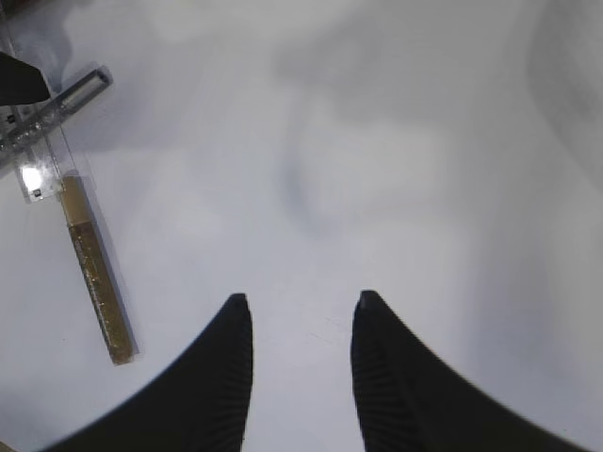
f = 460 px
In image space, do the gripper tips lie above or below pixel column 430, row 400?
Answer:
Above.
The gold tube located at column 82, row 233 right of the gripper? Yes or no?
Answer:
No.
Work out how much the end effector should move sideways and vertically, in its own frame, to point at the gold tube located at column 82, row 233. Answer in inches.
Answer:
Left 5.5 inches / down 2.7 inches.
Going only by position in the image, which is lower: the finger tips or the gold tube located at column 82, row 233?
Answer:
The finger tips.
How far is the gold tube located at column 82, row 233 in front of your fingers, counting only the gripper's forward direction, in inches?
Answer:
6.9 inches.
